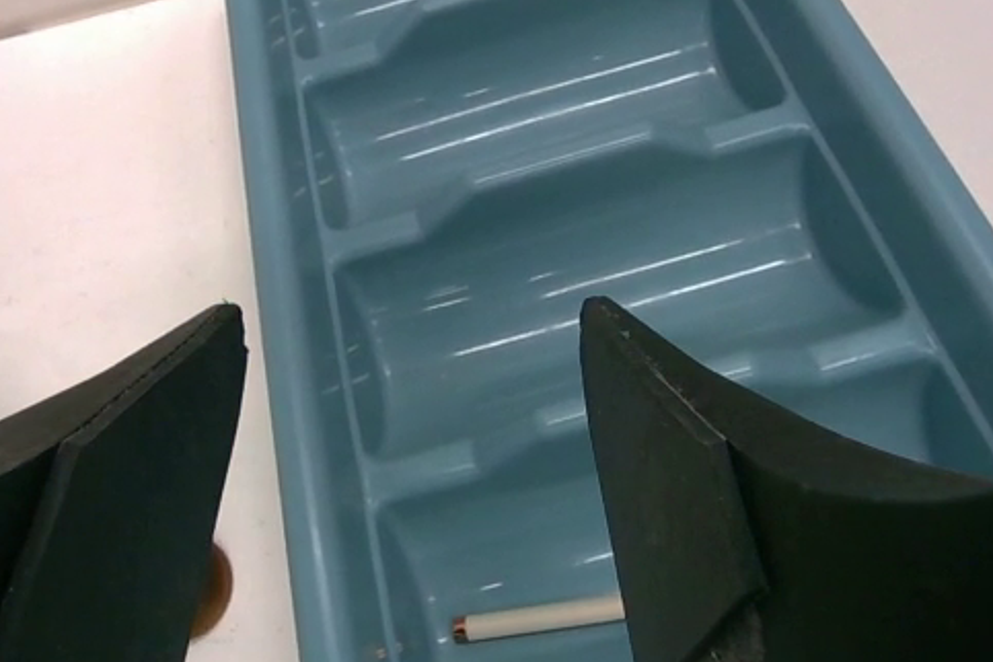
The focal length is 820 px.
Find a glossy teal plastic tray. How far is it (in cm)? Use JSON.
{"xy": [552, 72], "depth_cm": 47.7}
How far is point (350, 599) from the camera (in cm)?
30.1
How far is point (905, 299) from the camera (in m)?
0.345
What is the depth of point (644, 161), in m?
0.391
